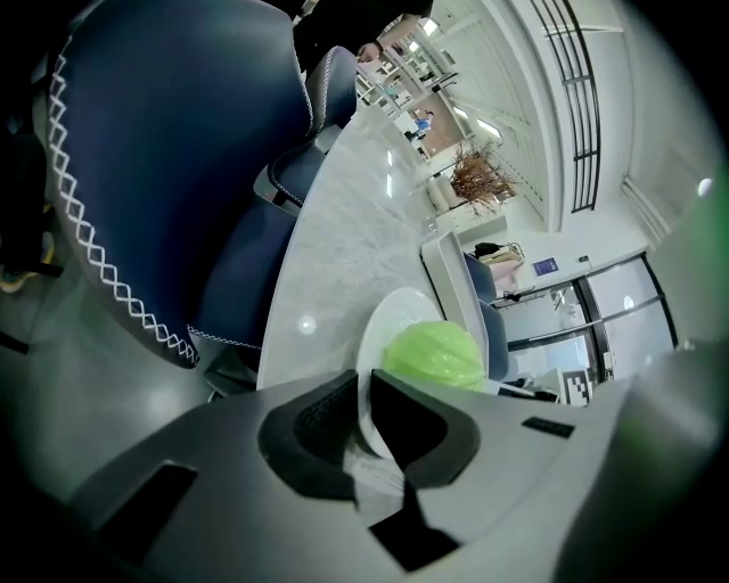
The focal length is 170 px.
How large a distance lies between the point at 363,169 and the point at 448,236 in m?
0.322

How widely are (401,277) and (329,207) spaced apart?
0.375 feet

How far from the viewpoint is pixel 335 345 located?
117mm

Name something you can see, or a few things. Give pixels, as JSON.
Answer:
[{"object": "cabbage", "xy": [436, 353]}, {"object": "plate", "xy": [387, 325]}]

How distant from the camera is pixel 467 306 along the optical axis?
0.428 metres

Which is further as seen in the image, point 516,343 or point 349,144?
point 516,343

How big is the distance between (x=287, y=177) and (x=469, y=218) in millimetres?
4250

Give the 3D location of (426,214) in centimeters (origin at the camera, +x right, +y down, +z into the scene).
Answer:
(15.8, -19.0, 39.2)

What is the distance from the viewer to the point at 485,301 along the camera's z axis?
2.599 ft

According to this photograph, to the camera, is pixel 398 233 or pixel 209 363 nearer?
pixel 398 233

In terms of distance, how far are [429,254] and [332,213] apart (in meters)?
0.176

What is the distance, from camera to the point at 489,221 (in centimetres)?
310.5

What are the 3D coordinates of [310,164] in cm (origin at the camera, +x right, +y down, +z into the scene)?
(-20.7, -50.5, 58.2)

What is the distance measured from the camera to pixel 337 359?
4.53 inches

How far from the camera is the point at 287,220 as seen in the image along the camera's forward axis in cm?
44.2

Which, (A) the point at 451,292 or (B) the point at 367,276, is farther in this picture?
(A) the point at 451,292

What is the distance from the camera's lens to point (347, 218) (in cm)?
15.9

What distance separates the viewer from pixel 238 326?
304 millimetres
